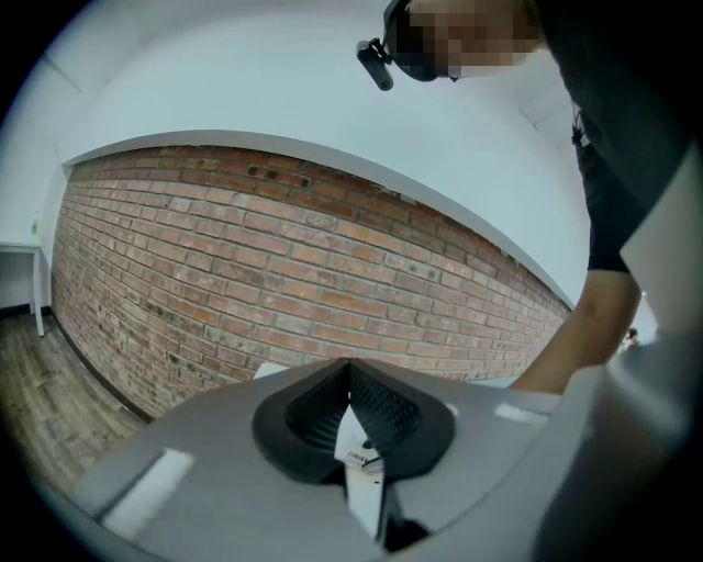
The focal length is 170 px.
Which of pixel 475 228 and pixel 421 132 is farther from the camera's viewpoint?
pixel 475 228

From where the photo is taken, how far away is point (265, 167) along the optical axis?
449 millimetres

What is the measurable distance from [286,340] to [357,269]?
321 millimetres

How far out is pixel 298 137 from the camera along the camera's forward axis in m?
0.335

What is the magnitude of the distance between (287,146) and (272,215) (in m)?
0.208

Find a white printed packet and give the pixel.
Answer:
[363, 472]

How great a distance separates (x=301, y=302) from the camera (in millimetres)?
493

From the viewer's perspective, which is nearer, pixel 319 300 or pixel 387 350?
pixel 319 300

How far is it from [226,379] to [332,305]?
1.525 feet

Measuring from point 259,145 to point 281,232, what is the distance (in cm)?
28.0

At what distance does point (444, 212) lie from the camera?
1.704ft

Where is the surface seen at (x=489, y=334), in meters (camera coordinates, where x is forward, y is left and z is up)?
(0.672, -0.682, -0.267)

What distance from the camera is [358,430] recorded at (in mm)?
320

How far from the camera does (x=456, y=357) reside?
629 millimetres

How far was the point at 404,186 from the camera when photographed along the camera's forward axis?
0.445 meters

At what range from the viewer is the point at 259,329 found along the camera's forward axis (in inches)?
18.50

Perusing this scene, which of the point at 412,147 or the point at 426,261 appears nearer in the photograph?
the point at 412,147

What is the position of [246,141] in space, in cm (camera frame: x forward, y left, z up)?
(35.0, 31.2, 41.2)
